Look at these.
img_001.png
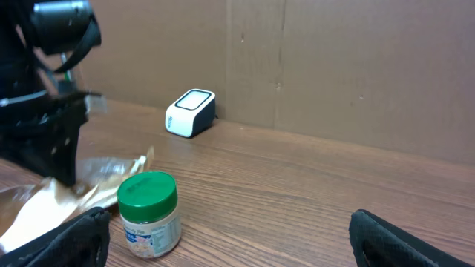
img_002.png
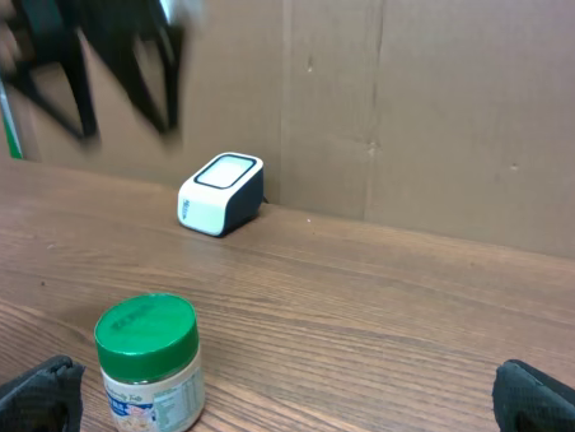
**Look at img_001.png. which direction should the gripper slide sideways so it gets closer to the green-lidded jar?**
Left.

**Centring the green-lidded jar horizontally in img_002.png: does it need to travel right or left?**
Right.

